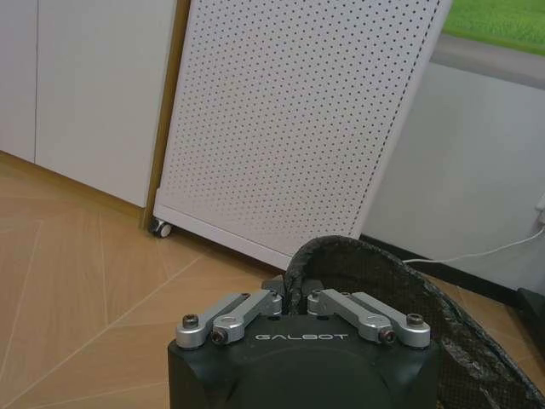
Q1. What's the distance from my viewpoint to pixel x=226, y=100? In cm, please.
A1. 80.5 centimetres

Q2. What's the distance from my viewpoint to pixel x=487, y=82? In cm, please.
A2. 103.7 centimetres

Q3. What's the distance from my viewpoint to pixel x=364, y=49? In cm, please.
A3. 68.7 centimetres

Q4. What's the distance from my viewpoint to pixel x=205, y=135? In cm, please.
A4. 84.6 centimetres

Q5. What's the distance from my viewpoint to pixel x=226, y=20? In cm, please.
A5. 75.5 centimetres

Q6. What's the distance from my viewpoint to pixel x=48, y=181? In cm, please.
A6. 106.8 centimetres

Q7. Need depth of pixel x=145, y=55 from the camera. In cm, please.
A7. 82.4 centimetres

